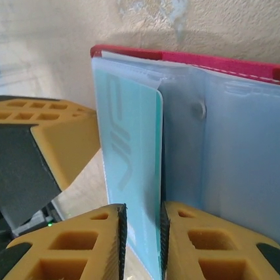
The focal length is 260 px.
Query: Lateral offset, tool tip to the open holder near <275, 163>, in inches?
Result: Right: 1.2 in.
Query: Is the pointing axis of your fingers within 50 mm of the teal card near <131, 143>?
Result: Yes.
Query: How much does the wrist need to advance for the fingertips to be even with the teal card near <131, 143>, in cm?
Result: 1.6 cm.
